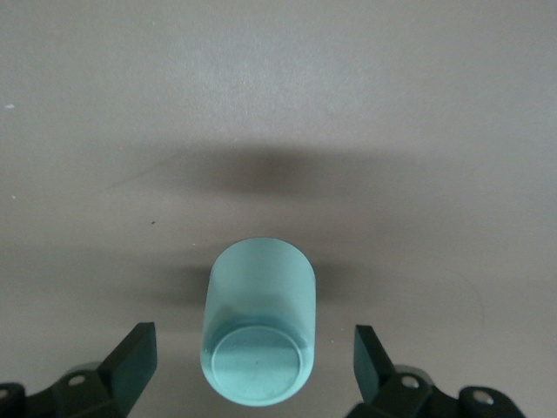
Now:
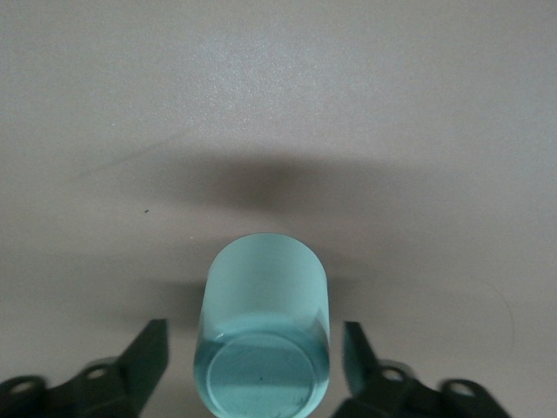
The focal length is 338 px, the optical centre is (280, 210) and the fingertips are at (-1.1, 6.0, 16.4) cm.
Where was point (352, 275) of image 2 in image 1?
[340, 262]
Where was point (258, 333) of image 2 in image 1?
[254, 326]
